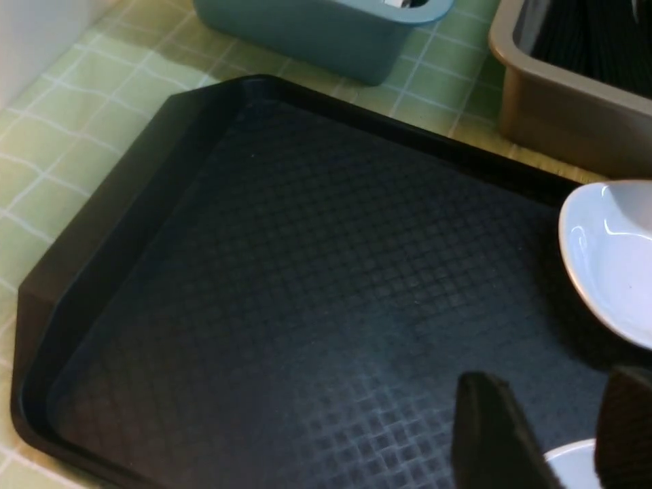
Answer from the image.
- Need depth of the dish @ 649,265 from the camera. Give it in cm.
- around 41.2 cm
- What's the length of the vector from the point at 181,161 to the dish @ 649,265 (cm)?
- around 32.4 cm
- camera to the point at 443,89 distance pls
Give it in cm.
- around 50.1 cm
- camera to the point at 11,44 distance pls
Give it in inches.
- around 17.1 in
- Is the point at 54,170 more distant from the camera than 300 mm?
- yes
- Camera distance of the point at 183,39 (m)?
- around 0.513 m
